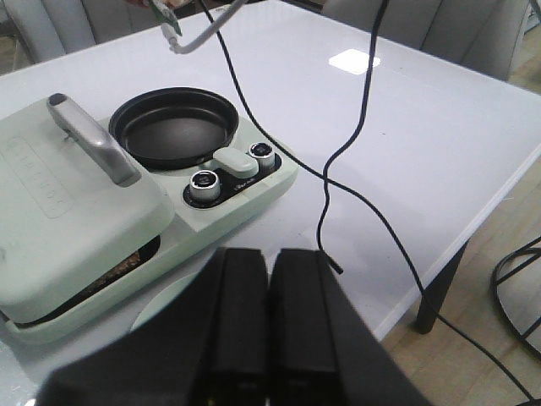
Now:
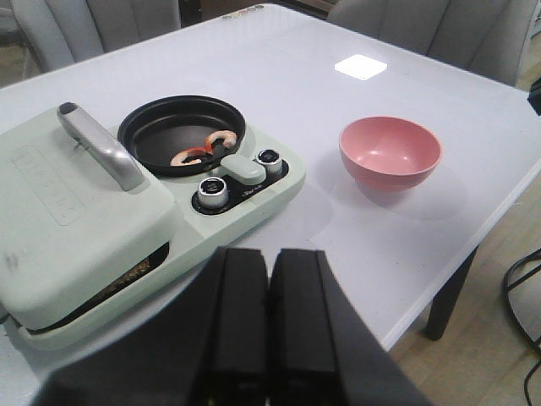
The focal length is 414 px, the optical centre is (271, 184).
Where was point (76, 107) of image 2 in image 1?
[66, 98]
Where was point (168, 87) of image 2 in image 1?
[160, 79]
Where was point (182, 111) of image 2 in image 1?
[174, 103]
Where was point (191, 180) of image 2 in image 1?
[183, 173]
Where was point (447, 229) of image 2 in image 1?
[438, 224]
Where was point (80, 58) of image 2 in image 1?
[71, 49]
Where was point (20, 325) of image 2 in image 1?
[7, 318]
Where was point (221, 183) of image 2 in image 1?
[214, 176]
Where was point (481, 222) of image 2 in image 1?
[471, 216]
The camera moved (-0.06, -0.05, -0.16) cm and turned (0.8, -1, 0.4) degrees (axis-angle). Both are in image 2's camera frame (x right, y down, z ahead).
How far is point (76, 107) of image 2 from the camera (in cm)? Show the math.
Same point in image 1: (66, 98)
Lens distortion: small
Corrected for the turn = (66, 98) rotated by (-0.8, 1, -0.4) degrees = (75, 106)
Disparity in x = 75 - 76 = -1 px, too small to triangulate
Depth by eye ≈ 43.5 cm
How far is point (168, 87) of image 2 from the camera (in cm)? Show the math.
Same point in image 1: (160, 79)
Lens distortion: small
Corrected for the turn = (160, 79) rotated by (-0.8, 1, -0.4) degrees = (167, 86)
Disparity in x = 167 - 168 = -1 px, too small to triangulate
Depth by eye ≈ 79.7 cm
